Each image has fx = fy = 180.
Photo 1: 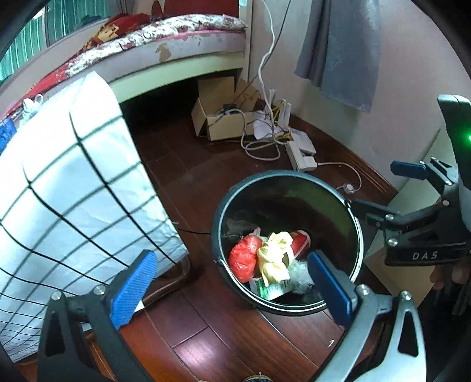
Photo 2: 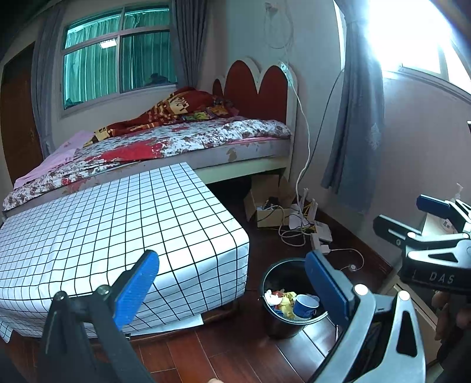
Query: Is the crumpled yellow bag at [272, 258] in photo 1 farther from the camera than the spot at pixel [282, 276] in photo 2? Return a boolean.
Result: false
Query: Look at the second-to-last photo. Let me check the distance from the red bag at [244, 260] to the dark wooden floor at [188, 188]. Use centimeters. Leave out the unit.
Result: 36
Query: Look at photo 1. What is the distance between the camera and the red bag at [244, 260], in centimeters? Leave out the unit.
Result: 33
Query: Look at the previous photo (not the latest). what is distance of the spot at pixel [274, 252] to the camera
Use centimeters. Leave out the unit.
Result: 34
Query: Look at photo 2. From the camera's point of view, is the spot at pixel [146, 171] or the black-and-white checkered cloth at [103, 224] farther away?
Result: spot at pixel [146, 171]
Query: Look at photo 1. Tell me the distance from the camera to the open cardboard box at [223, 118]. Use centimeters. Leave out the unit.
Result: 68
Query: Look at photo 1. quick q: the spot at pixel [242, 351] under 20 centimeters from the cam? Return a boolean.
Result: false
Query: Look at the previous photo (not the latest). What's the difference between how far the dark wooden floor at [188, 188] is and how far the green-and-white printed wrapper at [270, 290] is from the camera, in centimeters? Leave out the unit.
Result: 28
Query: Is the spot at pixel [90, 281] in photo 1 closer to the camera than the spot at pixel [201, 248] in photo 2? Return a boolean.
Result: true
